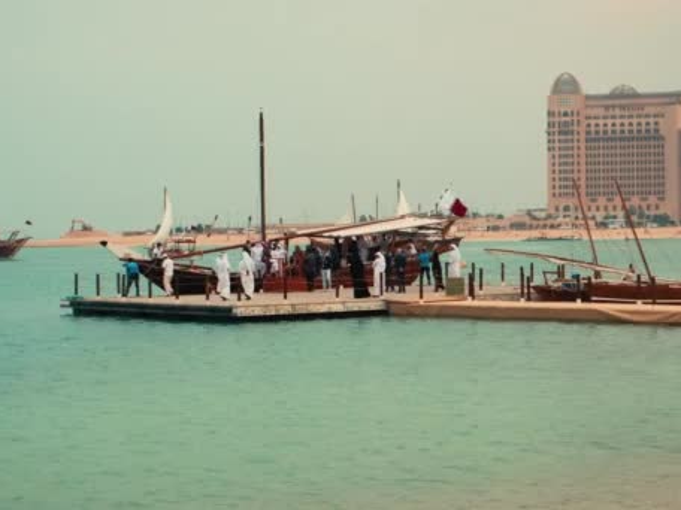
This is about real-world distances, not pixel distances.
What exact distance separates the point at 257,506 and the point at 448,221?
33092mm

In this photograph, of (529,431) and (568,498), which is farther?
(529,431)

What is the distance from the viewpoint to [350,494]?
19605 millimetres

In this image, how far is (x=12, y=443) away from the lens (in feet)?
79.7

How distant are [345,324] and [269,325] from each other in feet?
7.80

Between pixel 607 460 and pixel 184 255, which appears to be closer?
pixel 607 460

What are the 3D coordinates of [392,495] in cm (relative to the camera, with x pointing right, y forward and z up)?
(68, 1943, -318)

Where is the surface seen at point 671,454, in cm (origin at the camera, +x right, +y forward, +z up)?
(487, 2185, -294)

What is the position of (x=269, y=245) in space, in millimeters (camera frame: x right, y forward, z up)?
(-2337, 48484, 320)

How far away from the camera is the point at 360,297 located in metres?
44.4

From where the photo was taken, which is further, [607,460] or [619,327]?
[619,327]

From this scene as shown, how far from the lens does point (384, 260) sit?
152 ft

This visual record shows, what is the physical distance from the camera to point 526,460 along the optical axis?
2165cm

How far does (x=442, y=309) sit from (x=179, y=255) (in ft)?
35.9

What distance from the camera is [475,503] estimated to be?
18.9 m

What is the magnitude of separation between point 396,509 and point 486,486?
169 centimetres

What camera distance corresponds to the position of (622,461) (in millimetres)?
21327

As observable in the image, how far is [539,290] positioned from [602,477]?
2324 centimetres

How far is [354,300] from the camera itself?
4290 centimetres

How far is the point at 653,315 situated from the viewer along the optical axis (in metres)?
38.9

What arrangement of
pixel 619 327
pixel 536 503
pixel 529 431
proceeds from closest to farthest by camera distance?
pixel 536 503, pixel 529 431, pixel 619 327

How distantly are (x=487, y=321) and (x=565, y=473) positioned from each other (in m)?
23.9

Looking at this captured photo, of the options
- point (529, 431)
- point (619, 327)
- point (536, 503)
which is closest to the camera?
point (536, 503)
